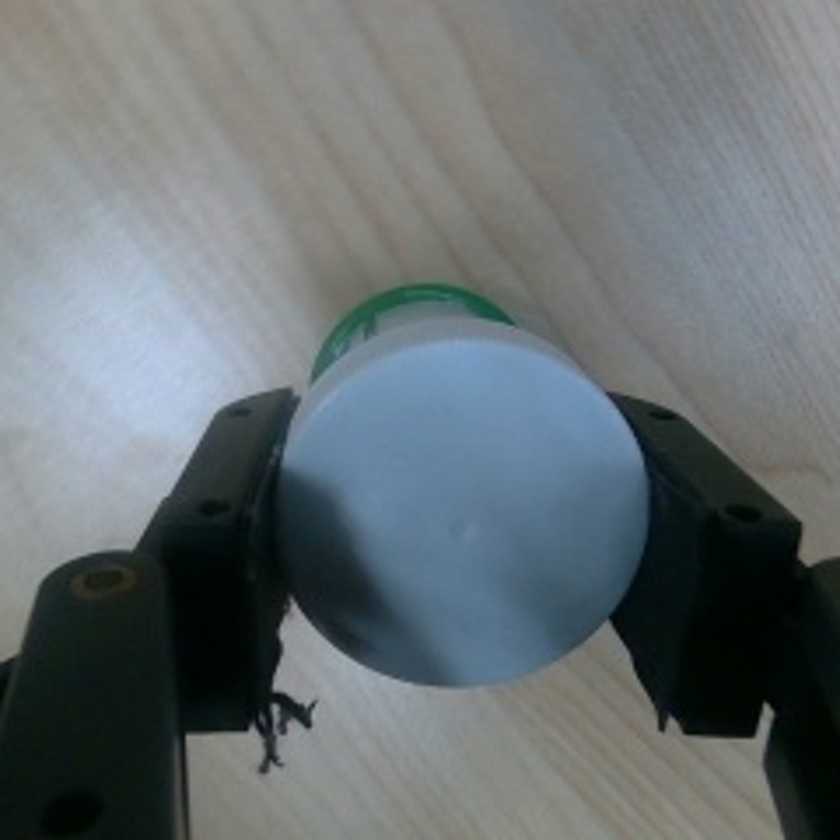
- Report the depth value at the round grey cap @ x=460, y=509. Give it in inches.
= 3.1
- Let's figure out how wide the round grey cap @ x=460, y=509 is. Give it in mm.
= 40
